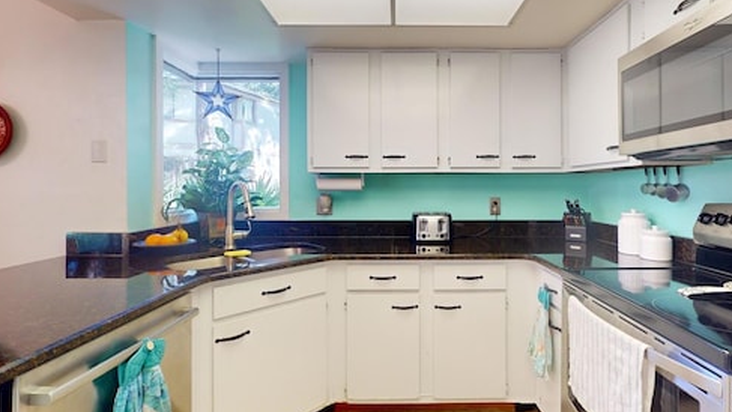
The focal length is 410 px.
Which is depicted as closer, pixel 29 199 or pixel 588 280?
pixel 588 280

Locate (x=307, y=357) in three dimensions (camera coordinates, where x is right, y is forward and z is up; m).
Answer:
(-0.28, 2.15, -0.76)

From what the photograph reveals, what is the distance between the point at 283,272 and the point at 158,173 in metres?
1.05

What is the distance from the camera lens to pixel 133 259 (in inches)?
85.1

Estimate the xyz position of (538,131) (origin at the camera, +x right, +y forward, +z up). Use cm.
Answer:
(110, 244, 47)

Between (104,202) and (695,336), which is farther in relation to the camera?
(104,202)

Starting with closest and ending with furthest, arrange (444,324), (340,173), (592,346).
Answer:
1. (592,346)
2. (444,324)
3. (340,173)

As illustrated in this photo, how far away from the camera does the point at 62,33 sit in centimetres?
218

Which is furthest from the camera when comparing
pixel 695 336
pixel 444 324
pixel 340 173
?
pixel 340 173

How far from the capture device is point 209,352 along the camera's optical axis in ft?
5.97

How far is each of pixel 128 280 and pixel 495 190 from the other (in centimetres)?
216

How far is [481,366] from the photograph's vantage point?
2.17m

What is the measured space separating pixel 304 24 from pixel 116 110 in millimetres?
1062

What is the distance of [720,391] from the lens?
2.73 feet

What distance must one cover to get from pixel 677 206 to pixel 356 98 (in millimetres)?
1814

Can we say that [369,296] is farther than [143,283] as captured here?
Yes

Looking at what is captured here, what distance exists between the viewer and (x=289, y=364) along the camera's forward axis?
207 centimetres

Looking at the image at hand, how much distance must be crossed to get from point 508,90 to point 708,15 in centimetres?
145

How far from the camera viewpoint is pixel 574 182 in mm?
2710

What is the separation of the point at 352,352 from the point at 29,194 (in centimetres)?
185

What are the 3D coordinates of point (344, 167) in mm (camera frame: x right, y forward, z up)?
(-119, 2556, 245)

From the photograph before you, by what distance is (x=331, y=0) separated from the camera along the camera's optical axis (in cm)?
187

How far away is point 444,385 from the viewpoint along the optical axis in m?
2.20
